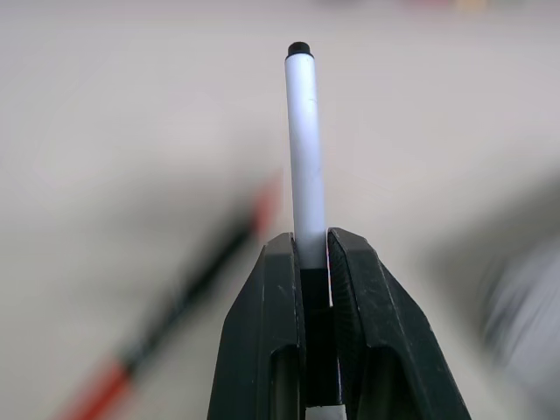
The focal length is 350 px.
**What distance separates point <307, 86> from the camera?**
9.9 cm

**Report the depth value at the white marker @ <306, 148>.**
9.7 cm

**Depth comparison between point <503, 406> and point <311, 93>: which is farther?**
Point <503, 406>

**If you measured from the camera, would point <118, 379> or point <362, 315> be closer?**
Point <362, 315>

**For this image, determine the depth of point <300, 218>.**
9.5 cm

